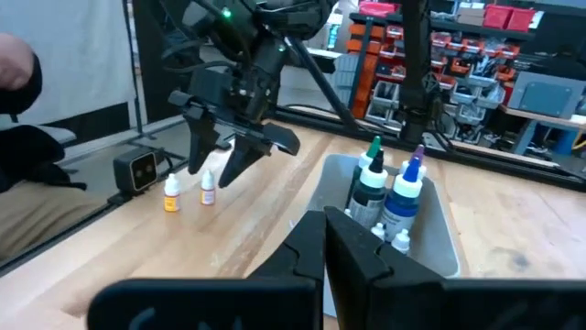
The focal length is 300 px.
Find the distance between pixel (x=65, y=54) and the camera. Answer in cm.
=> 192.8
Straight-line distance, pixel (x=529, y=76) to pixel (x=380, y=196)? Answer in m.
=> 2.196
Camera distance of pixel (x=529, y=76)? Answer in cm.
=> 188.1
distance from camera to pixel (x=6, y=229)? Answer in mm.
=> 552
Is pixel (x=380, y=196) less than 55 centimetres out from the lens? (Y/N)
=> Y
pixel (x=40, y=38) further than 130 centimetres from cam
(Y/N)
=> Y
